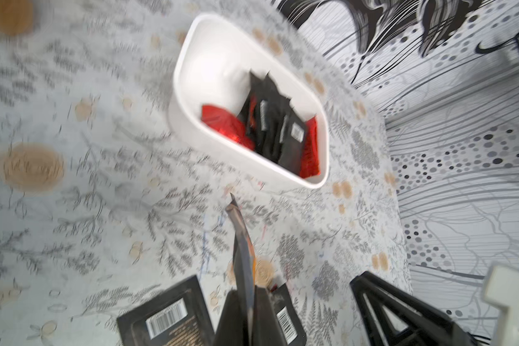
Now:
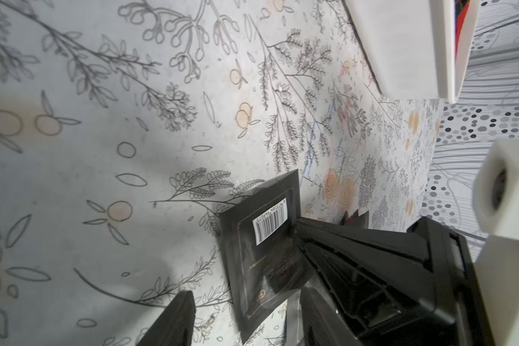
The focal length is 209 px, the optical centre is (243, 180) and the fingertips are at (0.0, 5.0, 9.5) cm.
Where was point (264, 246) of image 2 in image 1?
[161, 339]
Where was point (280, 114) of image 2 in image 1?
[168, 238]
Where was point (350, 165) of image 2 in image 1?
[259, 248]
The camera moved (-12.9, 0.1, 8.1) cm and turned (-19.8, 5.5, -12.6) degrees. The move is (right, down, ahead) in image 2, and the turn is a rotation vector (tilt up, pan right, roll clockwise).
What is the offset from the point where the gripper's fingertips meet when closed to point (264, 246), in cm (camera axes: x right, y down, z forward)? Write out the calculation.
In image 1: (161, 339)
Lens distortion: small
Without the rotation = (161, 339) rotated by (19.8, -5.5, 12.6) degrees = (130, 231)
Shift in x = 130 − 264 = -134 px
Pixels from centre = 130 − 243 = -113 px
Depth = (focal length × move right − pixels from centre × move ahead) / shift = (209 × (-12.9) − (-113) × 8.1) / (-134) = (-2696.1 − (-915.3)) / (-134) = -1780.8 / (-134) = 13.3 cm
Right of the camera ≈ 1.3 cm
Down from the camera ≈ 4.0 cm
From the fingertips = (right, down, depth) − fingertips = (1.3, 4.0, 13.3) − (0.0, 5.0, 9.5) = (1.3, -1.0, 3.8) cm
If I closed now, would that point be between the fingertips? no
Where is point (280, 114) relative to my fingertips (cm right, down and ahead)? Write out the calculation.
In image 1: (168, 238)
Lens distortion: small
Without the rotation = (168, 238) rotated by (19.8, -5.5, 12.6) degrees = (143, 145)
Shift in x = 143 − 280 = -137 px
Pixels from centre = 143 − 243 = -100 px
Depth = (focal length × move right − pixels from centre × move ahead) / shift = (209 × (-12.9) − (-100) × 8.1) / (-137) = (-2696.1 − (-810)) / (-137) = -1886.1 / (-137) = 13.8 cm
Right of the camera ≈ 2.4 cm
Down from the camera ≈ -4.1 cm
From the fingertips = (right, down, depth) − fingertips = (2.4, -4.1, 13.8) − (0.0, 5.0, 9.5) = (2.4, -9.1, 4.3) cm
If I closed now, would that point be between the fingertips? no
